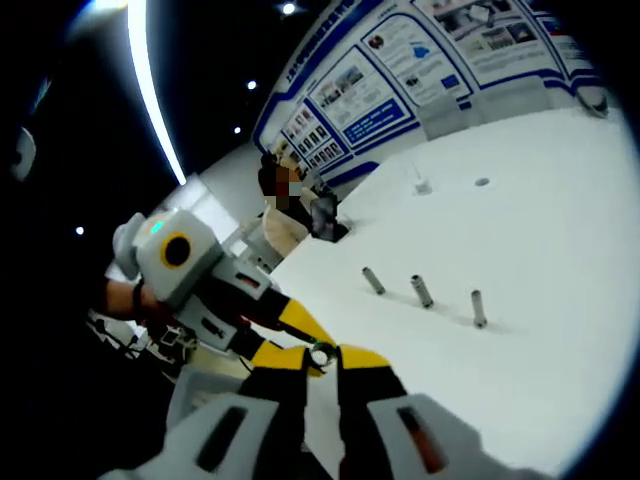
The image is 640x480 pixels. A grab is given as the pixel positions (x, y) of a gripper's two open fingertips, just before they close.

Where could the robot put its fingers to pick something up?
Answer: [[465, 314], [492, 305]]

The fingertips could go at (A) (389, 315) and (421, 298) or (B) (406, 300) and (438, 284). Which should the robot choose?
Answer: B

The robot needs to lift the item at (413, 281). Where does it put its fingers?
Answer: [[406, 296], [440, 288]]

